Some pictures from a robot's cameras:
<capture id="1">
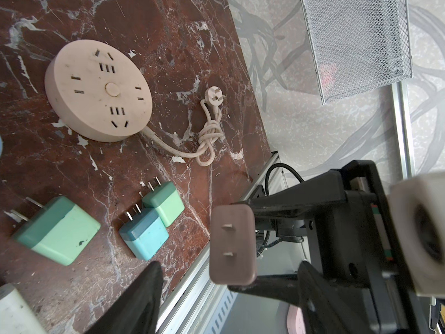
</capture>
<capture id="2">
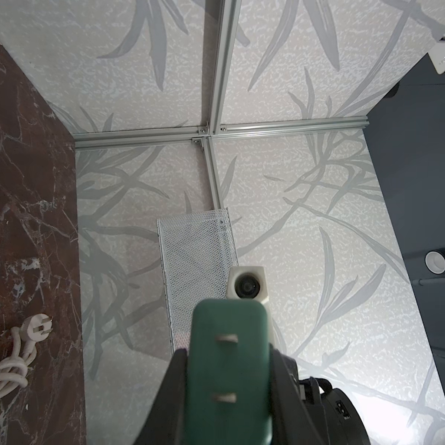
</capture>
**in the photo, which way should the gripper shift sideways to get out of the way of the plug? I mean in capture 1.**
right

